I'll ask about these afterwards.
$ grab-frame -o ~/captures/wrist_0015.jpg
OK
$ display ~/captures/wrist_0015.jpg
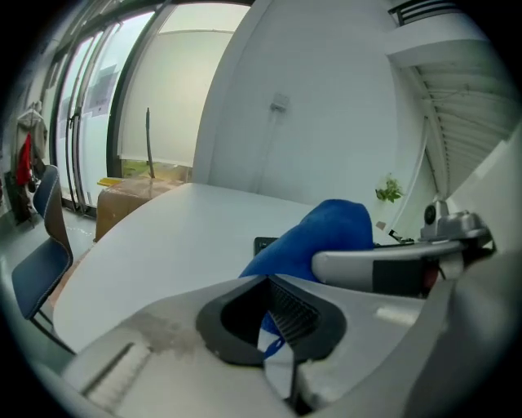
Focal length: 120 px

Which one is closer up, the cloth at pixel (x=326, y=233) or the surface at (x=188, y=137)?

The cloth at pixel (x=326, y=233)

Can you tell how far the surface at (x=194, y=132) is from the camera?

Roughly 76.0 centimetres

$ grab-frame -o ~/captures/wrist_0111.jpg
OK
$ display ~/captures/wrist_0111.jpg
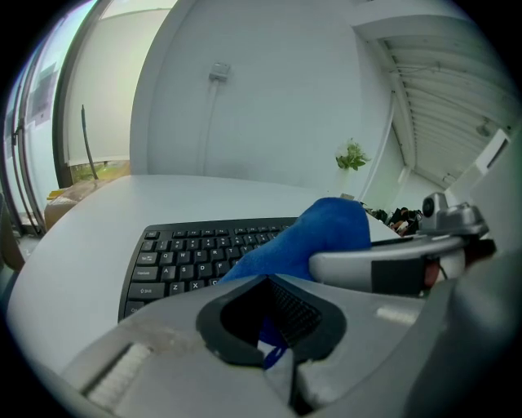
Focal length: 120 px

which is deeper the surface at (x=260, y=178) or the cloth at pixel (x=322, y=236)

The surface at (x=260, y=178)

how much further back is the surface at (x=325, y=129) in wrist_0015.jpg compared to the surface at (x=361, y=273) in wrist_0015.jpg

Roughly 56.2 centimetres

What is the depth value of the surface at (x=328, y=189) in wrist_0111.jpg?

Roughly 104.2 centimetres

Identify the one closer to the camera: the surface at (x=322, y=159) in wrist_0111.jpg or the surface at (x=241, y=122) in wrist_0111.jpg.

The surface at (x=241, y=122) in wrist_0111.jpg

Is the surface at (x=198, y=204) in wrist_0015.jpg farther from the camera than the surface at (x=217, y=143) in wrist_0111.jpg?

No

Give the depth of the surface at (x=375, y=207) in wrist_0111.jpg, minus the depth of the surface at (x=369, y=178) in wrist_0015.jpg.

174.6 centimetres

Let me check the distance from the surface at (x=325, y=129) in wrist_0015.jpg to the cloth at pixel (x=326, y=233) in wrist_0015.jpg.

Roughly 81.0 centimetres

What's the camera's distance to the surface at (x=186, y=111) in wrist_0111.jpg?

Roughly 41.0 centimetres

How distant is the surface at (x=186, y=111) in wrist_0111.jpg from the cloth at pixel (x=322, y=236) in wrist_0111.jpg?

Roughly 69.1 centimetres

